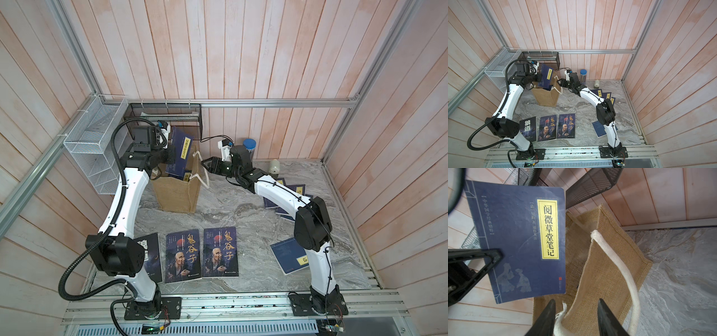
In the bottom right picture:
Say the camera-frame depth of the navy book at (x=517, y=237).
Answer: 13.8cm
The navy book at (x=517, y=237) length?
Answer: 16.6cm
